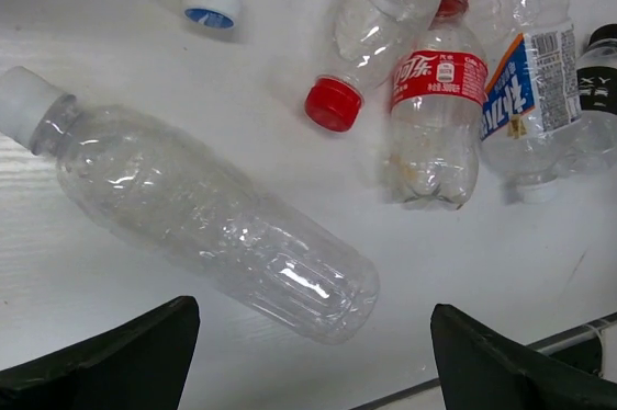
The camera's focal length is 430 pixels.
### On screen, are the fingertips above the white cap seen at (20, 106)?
No.

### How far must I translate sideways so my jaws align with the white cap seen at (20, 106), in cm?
14.8 cm to the left or so.

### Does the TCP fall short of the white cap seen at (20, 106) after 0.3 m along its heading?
no

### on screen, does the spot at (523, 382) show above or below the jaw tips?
The spot at (523, 382) appears below the jaw tips in the picture.

